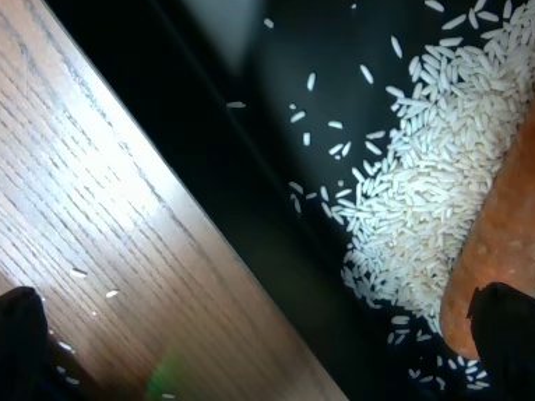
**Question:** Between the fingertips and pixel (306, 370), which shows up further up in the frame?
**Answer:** the fingertips

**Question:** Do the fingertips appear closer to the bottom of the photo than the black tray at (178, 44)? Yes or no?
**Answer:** yes

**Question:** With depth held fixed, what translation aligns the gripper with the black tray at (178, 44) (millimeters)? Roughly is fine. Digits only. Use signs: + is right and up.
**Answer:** -25, 38

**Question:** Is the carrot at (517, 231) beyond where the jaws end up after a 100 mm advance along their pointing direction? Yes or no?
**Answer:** no

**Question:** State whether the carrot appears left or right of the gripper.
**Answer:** right

